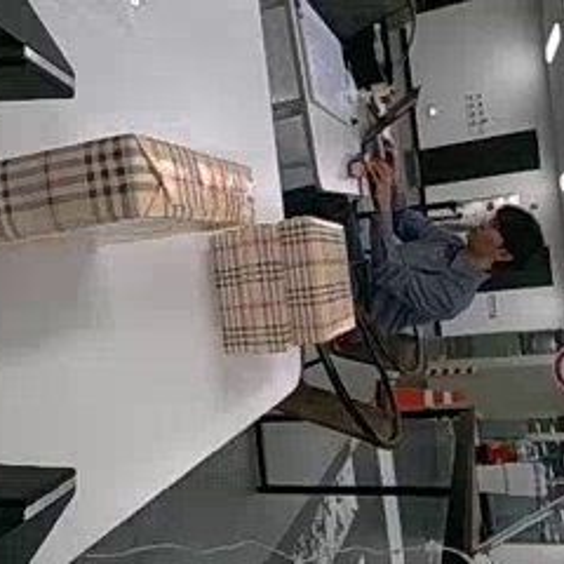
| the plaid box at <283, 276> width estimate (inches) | 4.6 |
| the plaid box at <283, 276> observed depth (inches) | 16.4 |
